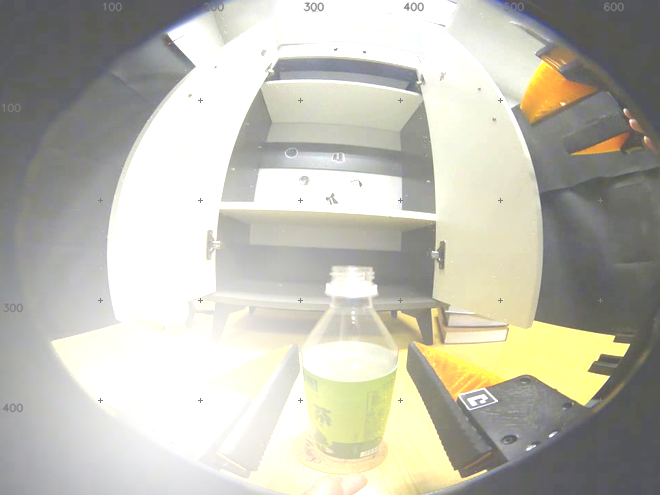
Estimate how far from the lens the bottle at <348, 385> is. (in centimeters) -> 9.4 centimetres.
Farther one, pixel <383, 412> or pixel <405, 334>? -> Pixel <405, 334>.
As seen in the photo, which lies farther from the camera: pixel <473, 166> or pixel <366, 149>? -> Pixel <366, 149>.
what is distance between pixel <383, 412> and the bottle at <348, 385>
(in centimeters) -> 4.5 centimetres.
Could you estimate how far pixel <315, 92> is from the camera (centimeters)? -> 50.1 centimetres.
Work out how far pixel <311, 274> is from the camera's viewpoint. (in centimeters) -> 65.9 centimetres.
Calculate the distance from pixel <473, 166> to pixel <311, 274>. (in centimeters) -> 53.6 centimetres.
